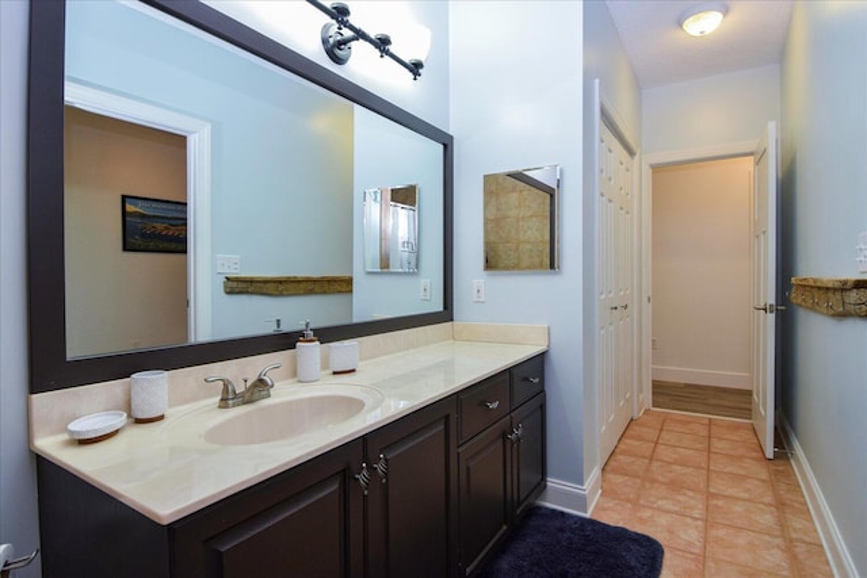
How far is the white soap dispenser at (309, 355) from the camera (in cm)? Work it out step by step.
Opposite edges: (307, 320), (307, 382)
True span: about 20.5 cm
Apparent span = 382 - 320 = 62 px
Focal length: about 450 px
Depth = focal length * true span / apparent span = 450 * 20.5 / 62 = 148.8 cm
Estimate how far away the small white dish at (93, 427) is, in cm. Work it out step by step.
Opposite edges: (67, 433), (127, 419)
True span: about 13.0 cm
Apparent span = sqrt((127 - 67)^2 + (433 - 419)^2) = 62 px
Depth = focal length * true span / apparent span = 450 * 13.0 / 62 = 94.4 cm
